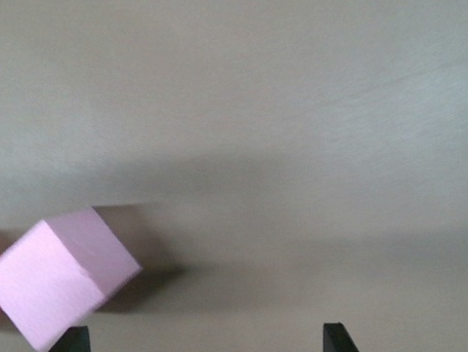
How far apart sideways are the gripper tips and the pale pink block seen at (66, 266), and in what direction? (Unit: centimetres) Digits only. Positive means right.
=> -9.0
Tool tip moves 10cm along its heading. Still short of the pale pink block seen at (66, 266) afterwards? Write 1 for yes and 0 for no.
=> 0
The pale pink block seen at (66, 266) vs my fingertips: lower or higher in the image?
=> higher
